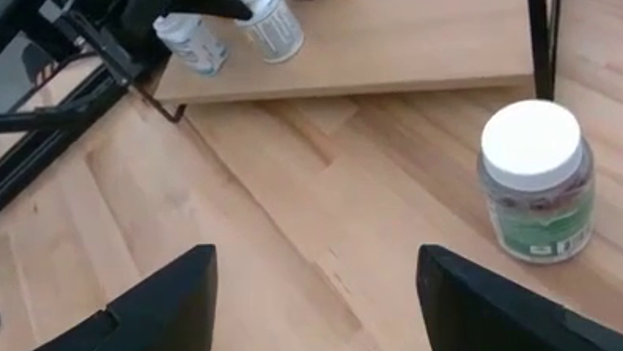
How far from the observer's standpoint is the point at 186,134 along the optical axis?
0.59m

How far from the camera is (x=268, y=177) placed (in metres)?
0.51

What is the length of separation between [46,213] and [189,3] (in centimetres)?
35.7

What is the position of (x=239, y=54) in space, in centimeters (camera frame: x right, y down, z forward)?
(-7.8, -13.0, 54.8)

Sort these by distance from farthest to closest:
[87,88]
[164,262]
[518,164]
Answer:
1. [87,88]
2. [164,262]
3. [518,164]

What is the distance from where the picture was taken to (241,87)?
1.706ft

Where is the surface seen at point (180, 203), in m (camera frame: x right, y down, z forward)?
(-0.140, 0.030, 0.536)

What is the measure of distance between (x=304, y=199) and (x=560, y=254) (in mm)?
215

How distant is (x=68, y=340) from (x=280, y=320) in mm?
371

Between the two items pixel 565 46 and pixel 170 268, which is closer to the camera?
pixel 170 268

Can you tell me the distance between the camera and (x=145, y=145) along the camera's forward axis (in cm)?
61.0

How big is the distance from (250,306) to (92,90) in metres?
0.43

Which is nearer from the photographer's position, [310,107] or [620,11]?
[620,11]

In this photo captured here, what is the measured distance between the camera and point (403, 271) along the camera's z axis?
400mm

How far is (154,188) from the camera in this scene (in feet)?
1.85

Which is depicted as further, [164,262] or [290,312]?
[164,262]

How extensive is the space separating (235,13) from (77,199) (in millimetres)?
324

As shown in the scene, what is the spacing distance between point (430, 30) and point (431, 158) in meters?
0.11

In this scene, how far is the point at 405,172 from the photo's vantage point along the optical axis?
17.52 inches

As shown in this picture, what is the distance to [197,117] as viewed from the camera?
0.60 meters

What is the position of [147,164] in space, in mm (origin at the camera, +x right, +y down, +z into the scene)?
(-195, -13, 592)

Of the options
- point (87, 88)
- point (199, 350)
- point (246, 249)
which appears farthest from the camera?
point (87, 88)

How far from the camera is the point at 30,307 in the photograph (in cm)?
55.0
